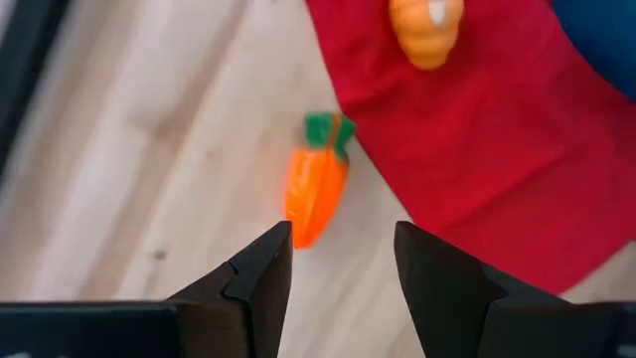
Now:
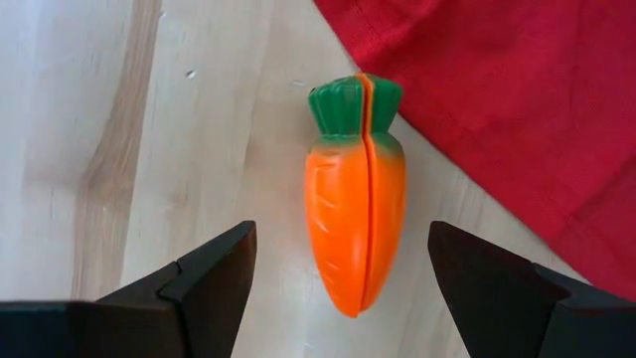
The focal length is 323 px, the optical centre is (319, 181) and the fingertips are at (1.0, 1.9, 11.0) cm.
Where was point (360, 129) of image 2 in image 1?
[327, 143]
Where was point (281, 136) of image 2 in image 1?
[283, 132]
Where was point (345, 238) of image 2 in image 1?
[304, 201]
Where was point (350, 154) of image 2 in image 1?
[318, 155]
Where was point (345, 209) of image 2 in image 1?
[308, 185]
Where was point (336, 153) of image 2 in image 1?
[311, 152]
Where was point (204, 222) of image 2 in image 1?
[224, 173]
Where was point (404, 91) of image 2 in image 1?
[358, 128]
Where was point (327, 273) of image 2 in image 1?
[289, 216]
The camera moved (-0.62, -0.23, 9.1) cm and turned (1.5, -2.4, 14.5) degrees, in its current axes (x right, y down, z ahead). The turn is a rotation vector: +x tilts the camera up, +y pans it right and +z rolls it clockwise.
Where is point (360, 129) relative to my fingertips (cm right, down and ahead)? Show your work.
Match in image 1: (327, 143)
Lens distortion: small
Without the rotation = (327, 143) rotated by (-1.5, 2.4, -14.5) degrees = (332, 149)
Shift in x = 332 − 360 = -28 px
Pixels from centre = 332 − 319 = 13 px
Depth = (focal length × move right − pixels from centre × move ahead) / shift = (323 × (-0.62) − 13 × 9.1) / (-28) = (-200.26 − 118.3) / (-28) = -318.56 / (-28) = 11.4 cm
Right of the camera = (x − centre x) × depth / focal length = (360 − 319) × 11.4 / 323 = 1.4 cm
Down from the camera = (y − centre y) × depth / focal length = (129 − 181) × 11.4 / 323 = -1.8 cm
Offset = (right, down, depth) − fingertips = (1.4, -1.8, 11.4) − (1.0, 1.9, 11.0) = (0.4, -3.7, 0.4) cm
If I closed now, would that point be between the fingertips? no
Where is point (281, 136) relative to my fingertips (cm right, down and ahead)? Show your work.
Match in image 1: (283, 132)
Lens distortion: small
Without the rotation = (283, 132) rotated by (-1.5, 2.4, -14.5) degrees = (287, 150)
Shift in y = 150 − 136 = 14 px
Pixels from centre = 150 − 181 = -31 px
Depth = (focal length × move down − pixels from centre × move ahead) / shift = (323 × (-0.23) − (-31) × 9.1) / 14 = (-74.29 − (-282.1)) / 14 = 207.81 / 14 = 14.8 cm
Right of the camera = (x − centre x) × depth / focal length = (281 − 319) × 14.8 / 323 = -1.7 cm
Down from the camera = (y − centre y) × depth / focal length = (136 − 181) × 14.8 / 323 = -2.1 cm
Offset = (right, down, depth) − fingertips = (-1.7, -2.1, 14.8) − (1.0, 1.9, 11.0) = (-2.7, -4.0, 3.8) cm
If I closed now, would that point be between the fingertips? no
